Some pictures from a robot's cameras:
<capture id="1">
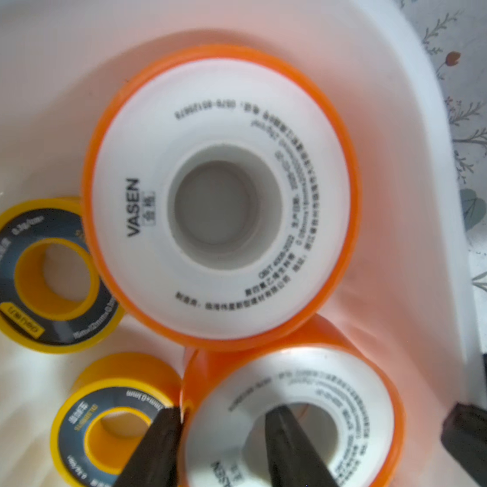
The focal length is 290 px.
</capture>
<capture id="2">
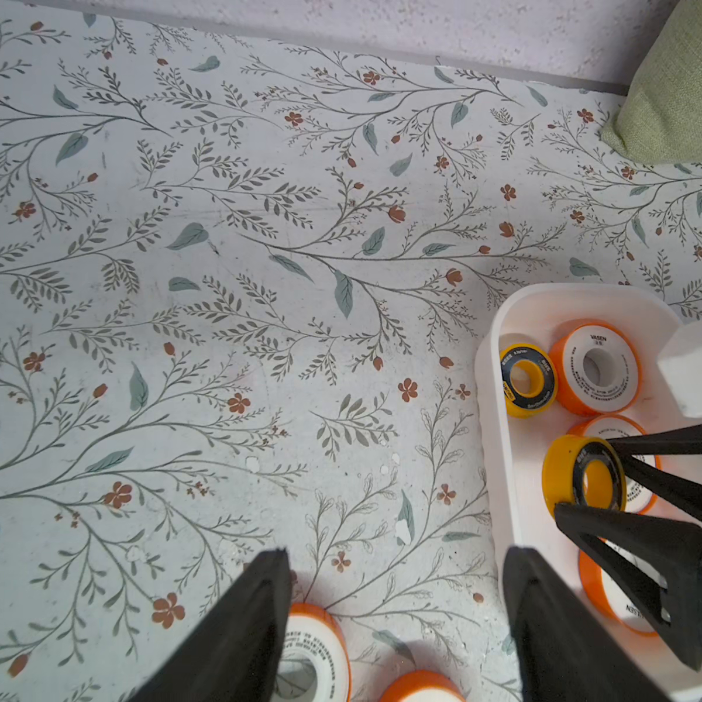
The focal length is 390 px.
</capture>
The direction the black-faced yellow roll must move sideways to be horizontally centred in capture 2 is left.
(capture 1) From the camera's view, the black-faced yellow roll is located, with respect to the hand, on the left.
